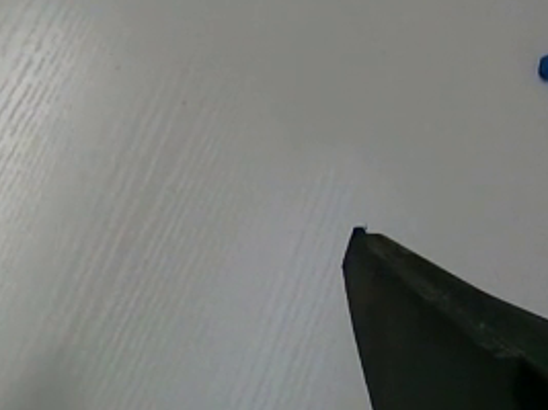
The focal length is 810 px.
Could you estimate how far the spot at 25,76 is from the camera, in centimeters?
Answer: Close to 27.9 centimeters.
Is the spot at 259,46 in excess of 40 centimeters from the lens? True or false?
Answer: false
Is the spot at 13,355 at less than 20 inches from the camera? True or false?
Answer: true
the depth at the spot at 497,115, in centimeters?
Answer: The camera is 39.6 centimeters from the spot at 497,115.
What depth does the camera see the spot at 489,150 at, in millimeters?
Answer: Estimated at 388 millimeters.
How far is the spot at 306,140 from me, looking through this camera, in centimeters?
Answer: Roughly 33.6 centimeters from the viewpoint.
